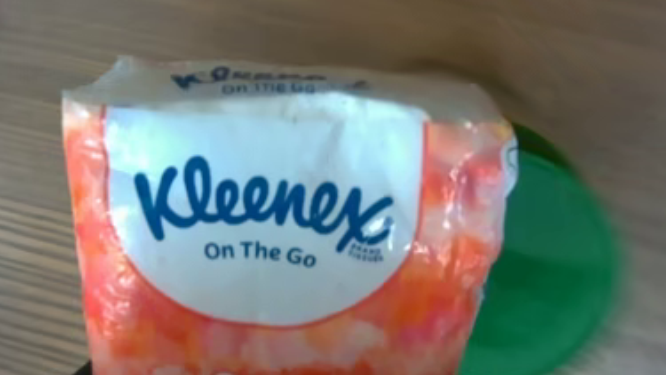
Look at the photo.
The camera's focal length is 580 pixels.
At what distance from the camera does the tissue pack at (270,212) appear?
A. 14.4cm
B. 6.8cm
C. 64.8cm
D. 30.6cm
B
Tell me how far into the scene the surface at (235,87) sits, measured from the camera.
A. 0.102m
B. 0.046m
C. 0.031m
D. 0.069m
D
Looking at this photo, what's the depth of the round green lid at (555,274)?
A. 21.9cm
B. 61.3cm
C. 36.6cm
A
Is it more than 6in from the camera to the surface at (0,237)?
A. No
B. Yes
B
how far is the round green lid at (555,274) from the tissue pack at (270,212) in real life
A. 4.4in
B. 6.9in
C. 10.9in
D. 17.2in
B
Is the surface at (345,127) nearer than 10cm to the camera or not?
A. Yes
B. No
A
